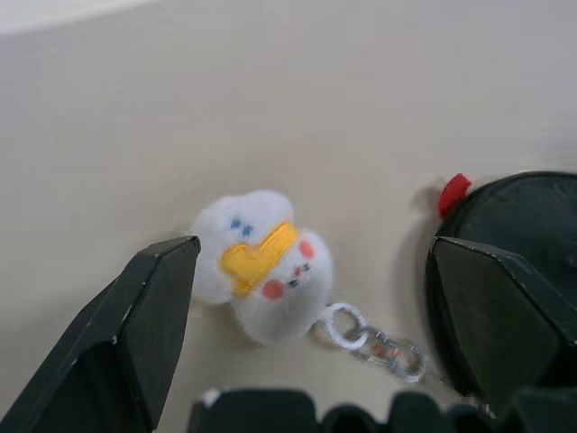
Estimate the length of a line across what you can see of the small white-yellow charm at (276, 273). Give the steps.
Physical size ≈ 6.7 cm
Edge pixels: (199, 216), (323, 307)
Apparent size = sqrt((323 - 199)^2 + (307 - 216)^2) = 154 px
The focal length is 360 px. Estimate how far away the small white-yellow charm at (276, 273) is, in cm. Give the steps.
Distance from the camera = focal length * physical size / apparent size = 360 * 6.7 / 154 = 15.7 cm
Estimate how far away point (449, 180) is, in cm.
20.6
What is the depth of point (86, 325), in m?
0.06
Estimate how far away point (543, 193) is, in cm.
19.7
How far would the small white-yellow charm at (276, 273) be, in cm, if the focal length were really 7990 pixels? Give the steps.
Distance from the camera = focal length * physical size / apparent size = 7990 * 6.7 / 154 = 347.6 cm
